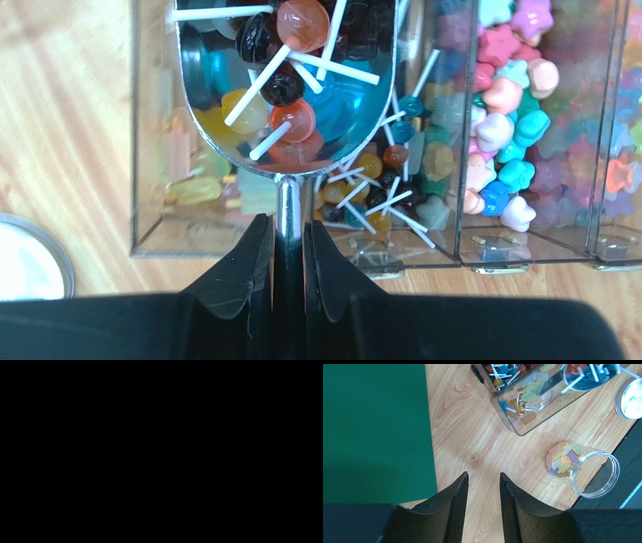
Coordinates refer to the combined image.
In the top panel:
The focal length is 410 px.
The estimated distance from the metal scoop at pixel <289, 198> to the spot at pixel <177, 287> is 17.2 cm.
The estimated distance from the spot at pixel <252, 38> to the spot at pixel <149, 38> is 13.3 cm.
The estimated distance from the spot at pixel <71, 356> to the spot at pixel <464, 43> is 23.1 cm.
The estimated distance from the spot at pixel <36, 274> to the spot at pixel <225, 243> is 12.3 cm.
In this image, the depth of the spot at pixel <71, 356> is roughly 3.0 cm.
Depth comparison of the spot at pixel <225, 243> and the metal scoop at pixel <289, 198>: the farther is the spot at pixel <225, 243>.
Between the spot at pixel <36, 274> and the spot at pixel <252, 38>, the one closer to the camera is the spot at pixel <252, 38>.
